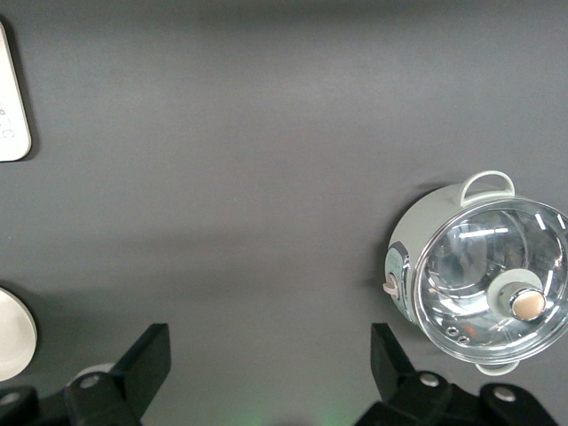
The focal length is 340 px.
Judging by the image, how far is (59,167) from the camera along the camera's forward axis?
0.559 metres

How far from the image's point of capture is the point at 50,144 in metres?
0.551

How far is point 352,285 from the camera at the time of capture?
607 mm

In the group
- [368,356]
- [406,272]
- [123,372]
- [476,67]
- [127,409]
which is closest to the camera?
[127,409]

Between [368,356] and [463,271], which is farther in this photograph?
[368,356]

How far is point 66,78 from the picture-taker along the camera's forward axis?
0.529 meters

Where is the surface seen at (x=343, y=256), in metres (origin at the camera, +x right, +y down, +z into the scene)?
(0.100, 0.074, 0.596)

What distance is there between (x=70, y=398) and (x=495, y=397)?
0.402 ft

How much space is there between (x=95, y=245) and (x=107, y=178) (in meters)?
0.120

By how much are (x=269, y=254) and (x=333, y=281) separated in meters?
0.123

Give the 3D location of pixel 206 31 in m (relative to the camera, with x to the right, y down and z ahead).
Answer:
(-0.121, -0.277, 0.516)

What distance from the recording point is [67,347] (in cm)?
63.2

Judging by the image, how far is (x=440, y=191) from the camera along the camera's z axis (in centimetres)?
54.3

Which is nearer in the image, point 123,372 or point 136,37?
point 123,372

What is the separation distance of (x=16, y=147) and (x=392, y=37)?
61.8 cm

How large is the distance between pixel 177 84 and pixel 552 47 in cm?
57.8

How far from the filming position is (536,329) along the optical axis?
1.636 ft

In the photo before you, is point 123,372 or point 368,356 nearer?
point 123,372

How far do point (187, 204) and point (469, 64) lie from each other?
19.64 inches

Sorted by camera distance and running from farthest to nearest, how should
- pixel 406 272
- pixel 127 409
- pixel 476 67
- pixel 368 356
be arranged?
1. pixel 368 356
2. pixel 476 67
3. pixel 406 272
4. pixel 127 409

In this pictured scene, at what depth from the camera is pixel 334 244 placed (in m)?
0.591

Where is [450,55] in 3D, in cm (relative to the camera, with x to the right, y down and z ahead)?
(25.2, -24.5, 52.4)

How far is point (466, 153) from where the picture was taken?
55.7 centimetres
